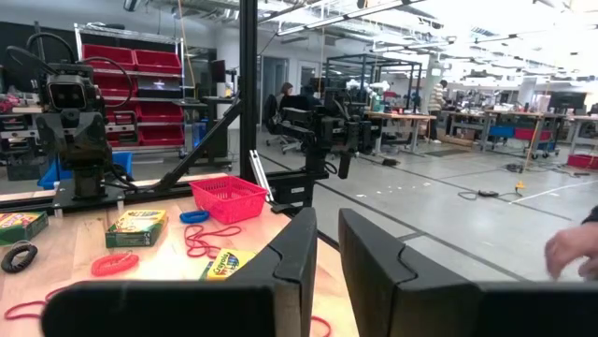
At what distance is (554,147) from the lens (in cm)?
493.6

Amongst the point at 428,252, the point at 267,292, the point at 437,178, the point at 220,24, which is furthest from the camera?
the point at 220,24

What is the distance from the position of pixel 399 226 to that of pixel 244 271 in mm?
2662

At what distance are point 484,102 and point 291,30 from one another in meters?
3.517

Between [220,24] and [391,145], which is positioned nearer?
[220,24]

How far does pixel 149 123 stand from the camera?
3.464 meters

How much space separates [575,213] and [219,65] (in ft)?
13.845

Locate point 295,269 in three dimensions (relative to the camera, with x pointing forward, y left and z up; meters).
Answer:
(0.064, 0.001, -0.021)

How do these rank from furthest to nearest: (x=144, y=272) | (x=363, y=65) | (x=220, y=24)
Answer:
(x=363, y=65), (x=220, y=24), (x=144, y=272)

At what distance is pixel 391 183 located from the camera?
371.0 cm

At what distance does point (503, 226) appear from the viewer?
2651 millimetres

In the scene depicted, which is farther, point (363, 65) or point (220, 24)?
point (363, 65)

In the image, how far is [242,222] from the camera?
0.618 meters

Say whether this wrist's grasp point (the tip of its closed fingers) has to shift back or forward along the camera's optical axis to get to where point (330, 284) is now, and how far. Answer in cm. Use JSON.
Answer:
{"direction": "forward", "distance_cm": 32.0}

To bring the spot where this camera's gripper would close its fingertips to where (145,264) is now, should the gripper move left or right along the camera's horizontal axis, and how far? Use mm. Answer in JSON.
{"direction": "left", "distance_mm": 246}

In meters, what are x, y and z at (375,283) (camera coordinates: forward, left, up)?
(0.069, -0.017, -0.026)

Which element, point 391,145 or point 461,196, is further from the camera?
point 391,145

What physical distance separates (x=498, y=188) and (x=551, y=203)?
54.5 cm

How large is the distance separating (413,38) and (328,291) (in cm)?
561.9

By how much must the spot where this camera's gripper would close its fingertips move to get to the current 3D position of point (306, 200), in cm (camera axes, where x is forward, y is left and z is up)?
(82.1, -0.4, -7.1)

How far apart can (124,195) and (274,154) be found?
3.564 meters

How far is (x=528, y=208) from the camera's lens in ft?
10.150

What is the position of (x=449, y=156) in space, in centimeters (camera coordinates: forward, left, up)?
(520.2, -256.1, 24.8)

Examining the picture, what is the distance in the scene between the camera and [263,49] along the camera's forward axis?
4791 mm

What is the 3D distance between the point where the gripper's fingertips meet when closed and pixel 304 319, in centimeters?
4.5

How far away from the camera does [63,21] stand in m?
3.755

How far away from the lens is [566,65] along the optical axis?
16.085 ft
